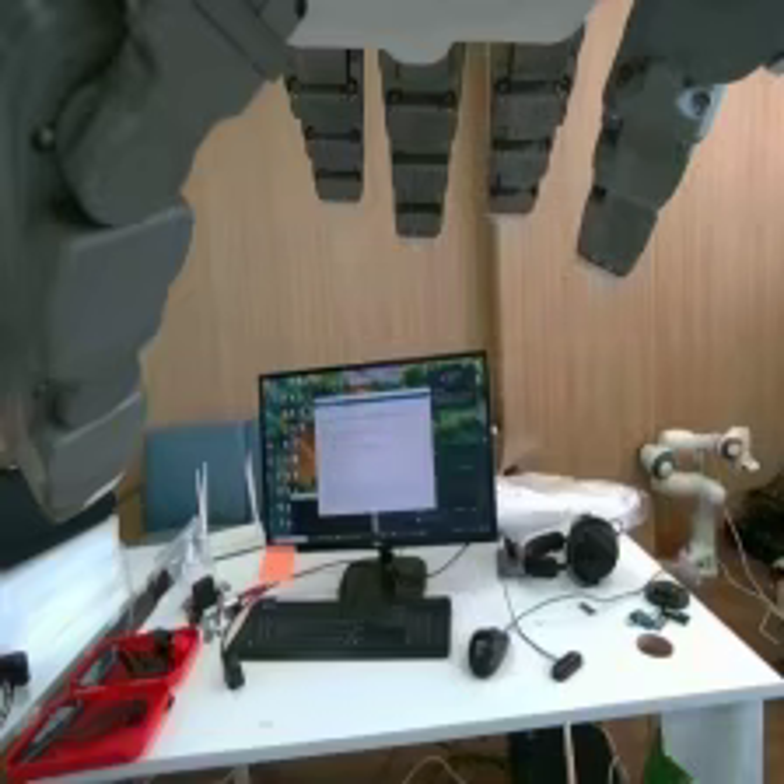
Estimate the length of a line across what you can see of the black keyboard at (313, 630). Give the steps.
Physical size ≈ 43.8 cm
Opposite edges: (239, 630), (449, 630)
Apparent size = 449 − 239 = 210 px
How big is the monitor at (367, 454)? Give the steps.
Physical size ≈ 53.2 cm
Opposite edges: (264, 460), (491, 448)
Apparent size = √((491 − 264)² + (460 − 448)²) = 227 px
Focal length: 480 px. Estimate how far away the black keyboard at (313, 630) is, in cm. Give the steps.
Distance from the camera = focal length × physical size / apparent size = 480 × 43.8 / 210 = 100.1 cm
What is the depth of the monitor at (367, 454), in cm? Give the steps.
Distance from the camera = focal length × physical size / apparent size = 480 × 53.2 / 227 = 112.5 cm
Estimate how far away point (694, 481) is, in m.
2.519
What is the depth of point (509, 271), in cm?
261.0
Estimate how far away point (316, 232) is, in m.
2.826
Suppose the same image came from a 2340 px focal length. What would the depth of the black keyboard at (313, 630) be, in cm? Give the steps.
Distance from the camera = focal length × physical size / apparent size = 2340 × 43.8 / 210 = 488.1 cm
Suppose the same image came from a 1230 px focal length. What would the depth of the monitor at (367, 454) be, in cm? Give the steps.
Distance from the camera = focal length × physical size / apparent size = 1230 × 53.2 / 227 = 288.3 cm
